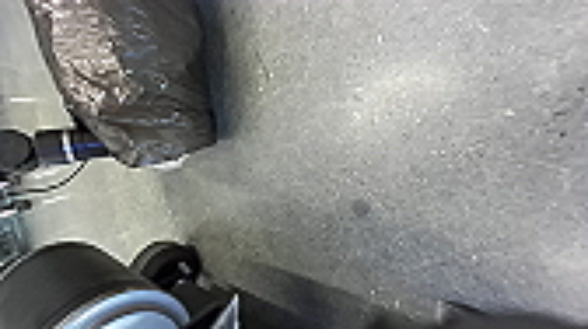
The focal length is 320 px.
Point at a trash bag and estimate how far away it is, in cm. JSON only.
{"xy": [120, 43], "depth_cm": 37.4}
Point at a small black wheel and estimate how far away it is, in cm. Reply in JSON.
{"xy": [169, 264], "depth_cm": 61.5}
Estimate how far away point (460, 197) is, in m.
0.30
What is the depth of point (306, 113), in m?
0.40
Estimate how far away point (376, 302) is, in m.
0.40
